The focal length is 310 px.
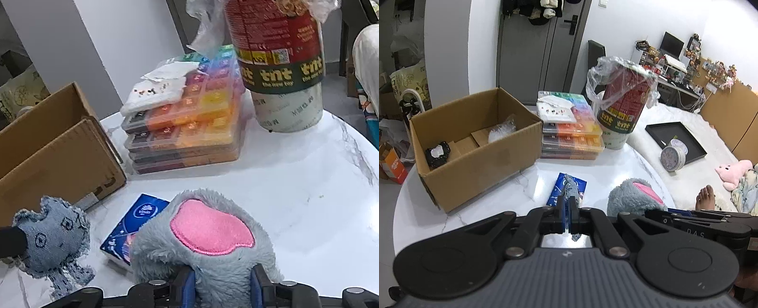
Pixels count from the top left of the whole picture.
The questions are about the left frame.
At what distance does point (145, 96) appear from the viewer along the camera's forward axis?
0.383 metres

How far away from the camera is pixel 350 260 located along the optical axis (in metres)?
0.207

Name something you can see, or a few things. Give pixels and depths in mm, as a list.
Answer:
- fluffy grey plush paw (211,253): 132 mm
- frayed denim doll (57,240): 198 mm
- white table (333,203): 254 mm

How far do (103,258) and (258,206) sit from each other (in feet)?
0.534

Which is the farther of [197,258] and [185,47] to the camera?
[185,47]

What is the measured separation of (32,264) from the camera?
184 millimetres

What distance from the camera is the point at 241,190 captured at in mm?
304

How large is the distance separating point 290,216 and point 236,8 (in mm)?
202

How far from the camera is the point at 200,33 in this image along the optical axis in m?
0.355

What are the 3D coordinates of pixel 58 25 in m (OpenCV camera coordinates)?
(-0.415, -0.410, 0.858)

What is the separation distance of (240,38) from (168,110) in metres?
0.112

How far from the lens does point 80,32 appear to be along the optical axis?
872 millimetres

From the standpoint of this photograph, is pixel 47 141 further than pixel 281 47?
Yes

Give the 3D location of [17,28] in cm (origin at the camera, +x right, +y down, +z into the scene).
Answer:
(-57.6, -43.2, 86.2)

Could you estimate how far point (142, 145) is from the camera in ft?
1.144

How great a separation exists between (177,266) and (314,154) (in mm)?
229

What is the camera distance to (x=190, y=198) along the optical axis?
167 mm

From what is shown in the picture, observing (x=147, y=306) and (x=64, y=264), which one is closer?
(x=147, y=306)
